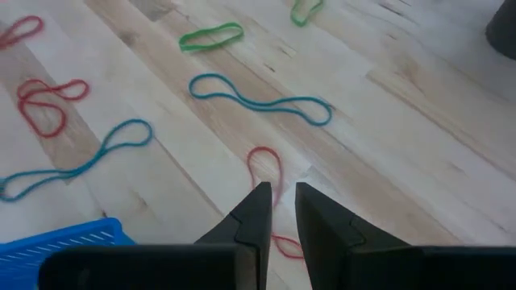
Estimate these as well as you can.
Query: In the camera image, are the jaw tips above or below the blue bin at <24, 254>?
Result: above
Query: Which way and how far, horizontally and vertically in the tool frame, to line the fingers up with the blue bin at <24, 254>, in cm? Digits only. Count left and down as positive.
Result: +17.2, +7.6
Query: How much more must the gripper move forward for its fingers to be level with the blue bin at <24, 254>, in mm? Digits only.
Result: 45
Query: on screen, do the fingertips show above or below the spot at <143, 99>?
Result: below
